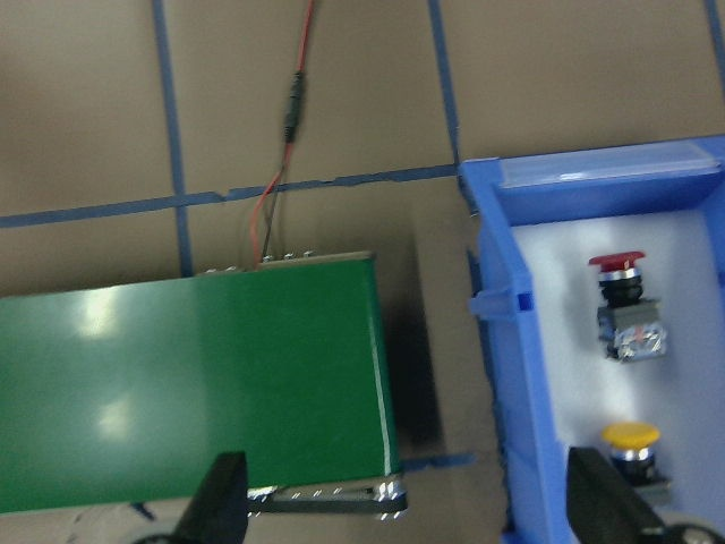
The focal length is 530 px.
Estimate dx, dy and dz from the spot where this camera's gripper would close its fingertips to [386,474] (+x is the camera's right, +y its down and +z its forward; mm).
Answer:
(3, 79, 196)

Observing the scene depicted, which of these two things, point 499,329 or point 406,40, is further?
point 406,40

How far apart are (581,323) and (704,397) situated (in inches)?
4.19

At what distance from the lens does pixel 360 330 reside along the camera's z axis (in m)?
0.367

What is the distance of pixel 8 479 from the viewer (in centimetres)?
36.0

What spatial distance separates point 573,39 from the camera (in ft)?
1.478

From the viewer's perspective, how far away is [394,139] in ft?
1.460

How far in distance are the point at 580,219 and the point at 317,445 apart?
261 millimetres

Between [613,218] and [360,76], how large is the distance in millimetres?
236

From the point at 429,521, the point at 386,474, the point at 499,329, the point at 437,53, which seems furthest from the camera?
the point at 437,53

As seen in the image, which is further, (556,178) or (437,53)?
(437,53)

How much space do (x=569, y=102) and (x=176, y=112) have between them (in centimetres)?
33.4

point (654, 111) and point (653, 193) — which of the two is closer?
point (653, 193)

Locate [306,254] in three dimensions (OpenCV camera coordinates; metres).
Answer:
(-0.048, -0.015, 0.437)

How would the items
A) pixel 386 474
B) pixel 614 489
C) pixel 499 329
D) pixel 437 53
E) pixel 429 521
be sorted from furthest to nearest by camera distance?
pixel 437 53 > pixel 429 521 > pixel 499 329 > pixel 386 474 > pixel 614 489

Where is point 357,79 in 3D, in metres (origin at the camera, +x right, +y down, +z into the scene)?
(-0.006, -0.164, 0.449)

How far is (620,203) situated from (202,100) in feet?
1.142

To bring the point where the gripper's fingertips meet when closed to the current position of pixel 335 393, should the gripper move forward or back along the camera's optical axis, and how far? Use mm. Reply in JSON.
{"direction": "forward", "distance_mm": 204}

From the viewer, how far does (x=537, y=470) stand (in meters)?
0.291

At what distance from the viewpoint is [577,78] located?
44.8cm

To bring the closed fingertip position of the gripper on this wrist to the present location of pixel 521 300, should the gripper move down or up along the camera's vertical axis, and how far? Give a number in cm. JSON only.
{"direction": "up", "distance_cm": 4.1}

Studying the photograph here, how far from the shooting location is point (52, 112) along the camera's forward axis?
45.0cm

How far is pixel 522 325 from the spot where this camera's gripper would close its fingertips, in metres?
0.157

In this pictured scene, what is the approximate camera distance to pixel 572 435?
0.395m

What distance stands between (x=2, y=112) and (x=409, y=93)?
1.147 ft

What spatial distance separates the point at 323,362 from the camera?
1.199ft

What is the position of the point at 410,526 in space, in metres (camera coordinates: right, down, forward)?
(0.037, 0.204, 0.423)
